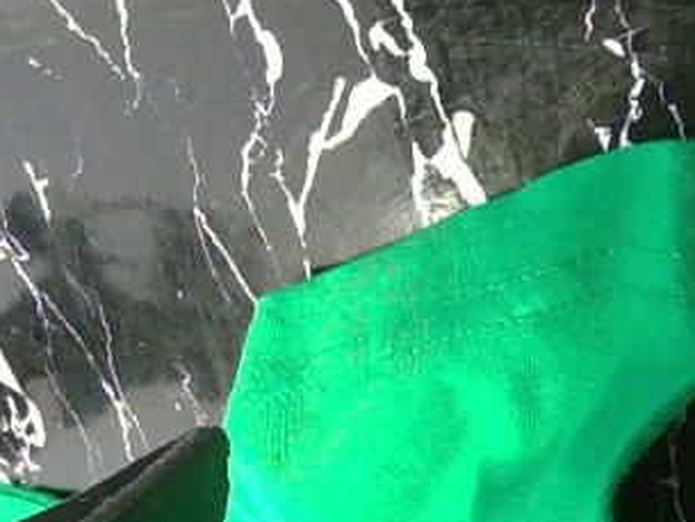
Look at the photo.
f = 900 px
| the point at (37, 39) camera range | 228 mm |
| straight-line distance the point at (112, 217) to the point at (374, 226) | 87 mm |
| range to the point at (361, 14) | 162 mm |
